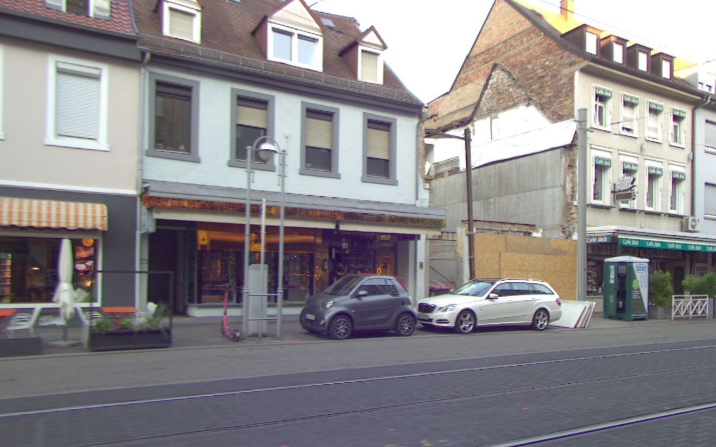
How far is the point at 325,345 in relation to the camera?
35.4ft

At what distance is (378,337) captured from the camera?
12.6 meters

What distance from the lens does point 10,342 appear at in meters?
9.57

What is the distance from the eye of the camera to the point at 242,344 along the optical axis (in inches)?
426

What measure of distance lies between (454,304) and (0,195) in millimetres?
11552

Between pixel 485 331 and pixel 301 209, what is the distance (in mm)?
6003

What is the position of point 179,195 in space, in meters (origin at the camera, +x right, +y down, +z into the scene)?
(-4.48, -0.65, 13.66)

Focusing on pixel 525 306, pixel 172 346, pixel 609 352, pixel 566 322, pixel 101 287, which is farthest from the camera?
pixel 566 322

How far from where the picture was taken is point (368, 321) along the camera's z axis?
1320 centimetres

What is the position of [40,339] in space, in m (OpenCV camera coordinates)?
(-6.41, 2.27, 10.79)

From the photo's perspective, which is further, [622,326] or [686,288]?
[686,288]

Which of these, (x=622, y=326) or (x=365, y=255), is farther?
(x=365, y=255)

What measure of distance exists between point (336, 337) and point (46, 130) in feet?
29.3

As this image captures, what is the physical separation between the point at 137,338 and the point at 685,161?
2802cm

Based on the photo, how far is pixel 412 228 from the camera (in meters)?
17.2

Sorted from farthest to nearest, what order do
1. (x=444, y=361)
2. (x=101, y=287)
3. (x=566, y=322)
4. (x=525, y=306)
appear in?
(x=566, y=322)
(x=525, y=306)
(x=101, y=287)
(x=444, y=361)

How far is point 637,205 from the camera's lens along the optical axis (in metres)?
25.6

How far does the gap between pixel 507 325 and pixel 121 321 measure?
10.5 metres

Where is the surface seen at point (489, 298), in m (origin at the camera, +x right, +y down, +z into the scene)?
(3.72, 2.04, 15.01)

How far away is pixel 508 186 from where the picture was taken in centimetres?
2650

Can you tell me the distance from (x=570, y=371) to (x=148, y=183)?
34.3ft

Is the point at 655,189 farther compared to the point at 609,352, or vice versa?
the point at 655,189

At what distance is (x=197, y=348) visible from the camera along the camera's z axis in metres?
10.4
